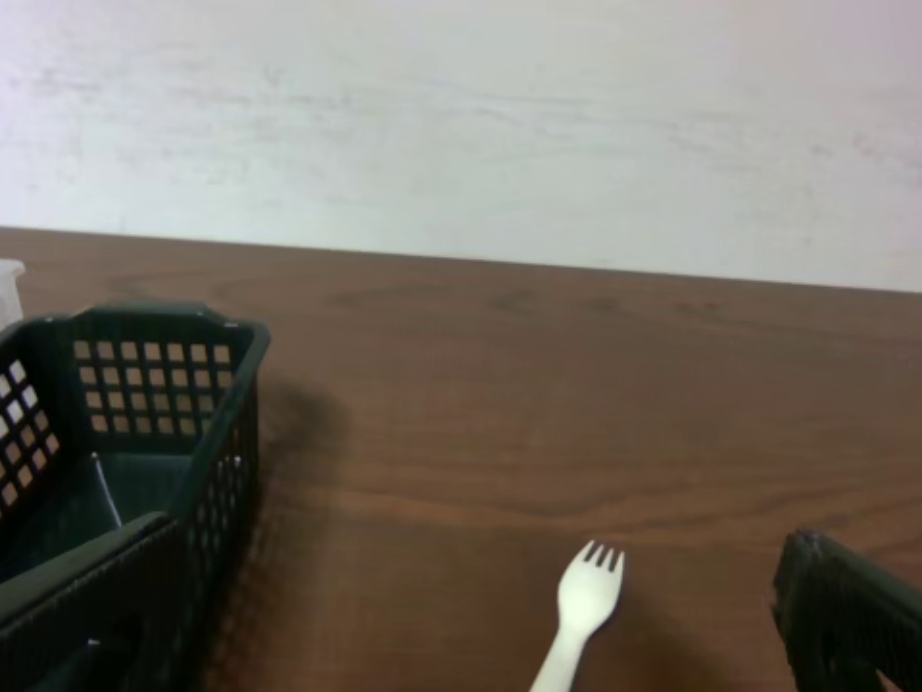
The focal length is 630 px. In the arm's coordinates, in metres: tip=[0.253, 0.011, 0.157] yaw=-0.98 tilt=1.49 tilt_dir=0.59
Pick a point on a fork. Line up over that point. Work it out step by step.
Fork: at (579, 602)
Spot straight below the gripper: below the picture
Error right in the picture ≈ 0.046 m
Error up in the picture ≈ 0.124 m
Picture right, in the arm's axes = (cos(yaw), sin(yaw)) = (cos(-0.98), sin(-0.98)) = (0.557, -0.830)
Picture up, in the arm's axes = (-sin(yaw), cos(yaw)) = (0.830, 0.557)
Move = error right · picture right + error up · picture up = 0.046 · (0.557, -0.830) + 0.124 · (0.830, 0.557) = (0.129, 0.031) m
New position = tip + move = (0.253, 0.011) + (0.129, 0.031) = (0.382, 0.042) m
Distance to move = √(0.129² + 0.031²) = 0.133 m
Lined up before moving (within 0.02 m)? 0.133 ≥ 0.02, so no
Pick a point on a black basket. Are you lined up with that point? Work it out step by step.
Black basket: at (81, 462)
Spot straight below the gripper: below the picture
Error right in the picture ≈ -0.218 m
Error up in the picture ≈ 0.197 m
Picture right, in the arm's axes = (cos(yaw), sin(yaw)) = (cos(-0.98), sin(-0.98)) = (0.557, -0.830)
Picture up, in the arm's axes = (-sin(yaw), cos(yaw)) = (0.830, 0.557)
Move = error right · picture right + error up · picture up = -0.218 · (0.557, -0.830) + 0.197 · (0.830, 0.557) = (0.042, 0.291) m
New position = tip + move = (0.253, 0.011) + (0.042, 0.291) = (0.295, 0.302) m
Distance to move = √(0.042² + 0.291²) = 0.294 m
Lined up (within 0.02 m)? 0.294 ≥ 0.02, so no
